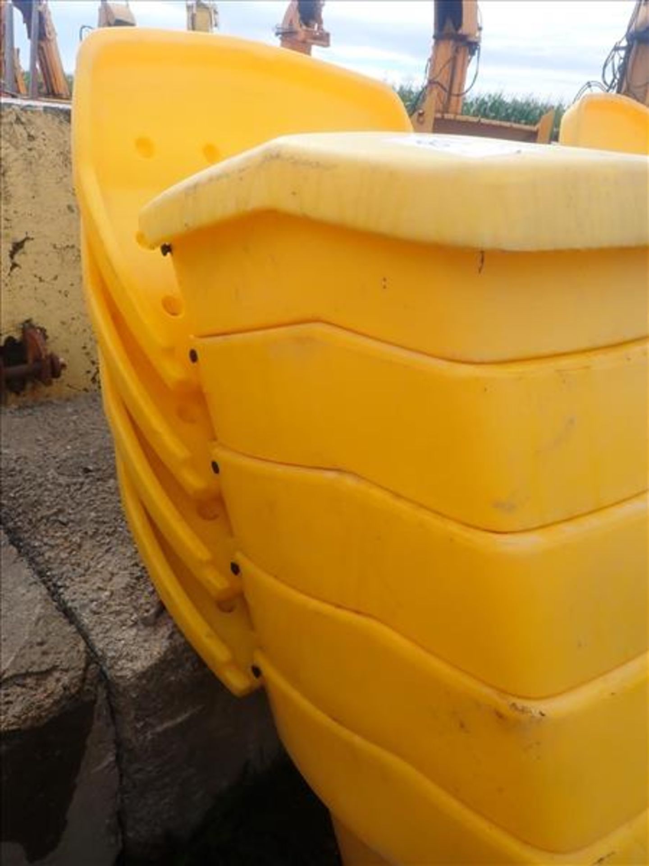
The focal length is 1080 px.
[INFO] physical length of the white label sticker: 0.19 m
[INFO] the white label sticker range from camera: 1.53 m
